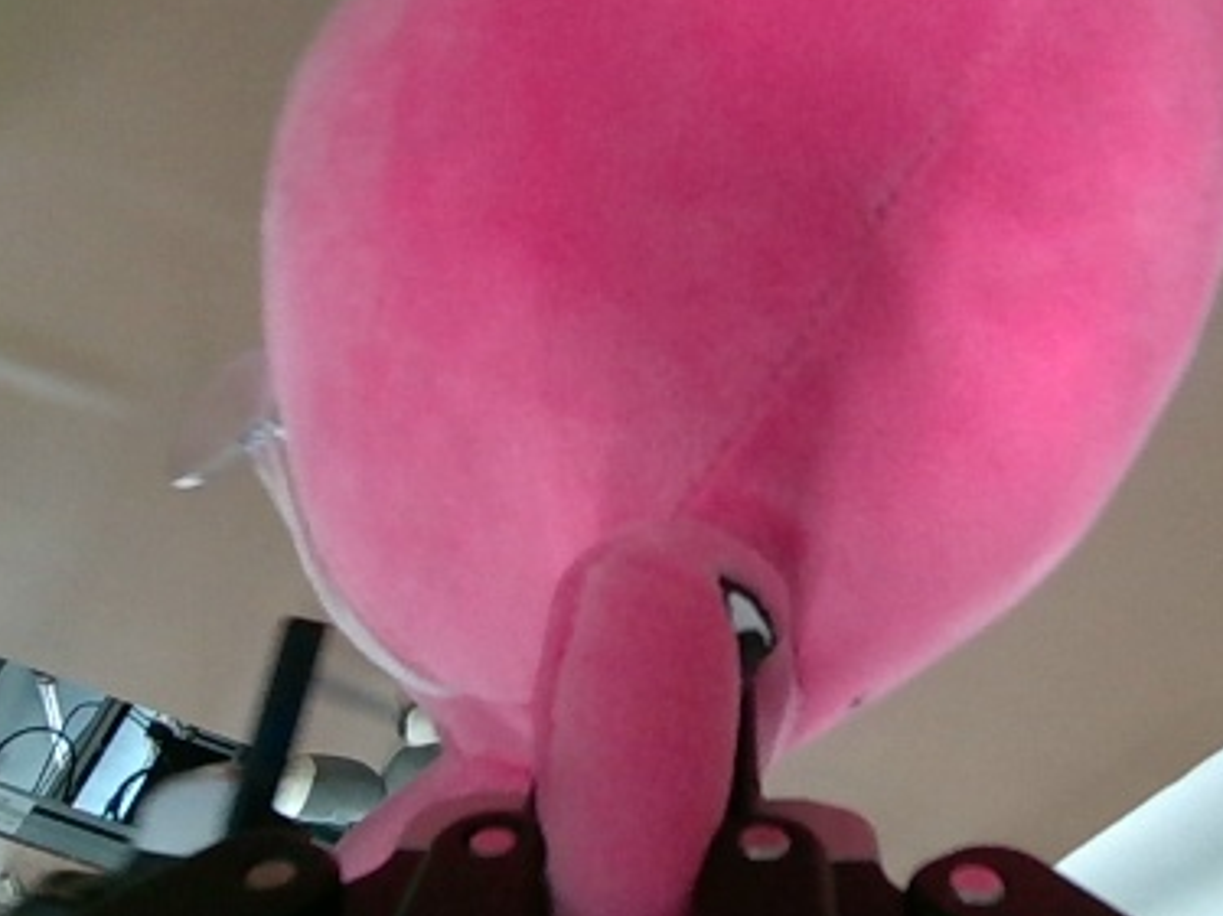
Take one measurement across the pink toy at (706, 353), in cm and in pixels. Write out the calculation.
Real size ≈ 12.4 cm
Endpoints: (310, 61), (1027, 589)
Apparent size = √((1027 - 310)² + (589 - 61)²) = 890 px
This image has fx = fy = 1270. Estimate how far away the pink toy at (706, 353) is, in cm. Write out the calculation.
Distance = focal length · real size / apparent size = 1270 · 12.4 / 890 = 17.7 cm
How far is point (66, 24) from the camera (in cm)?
65.1
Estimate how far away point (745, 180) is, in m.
0.168
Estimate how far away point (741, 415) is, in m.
0.161
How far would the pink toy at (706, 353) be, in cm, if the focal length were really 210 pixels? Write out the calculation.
Distance = focal length · real size / apparent size = 210 · 12.4 / 890 = 2.9 cm
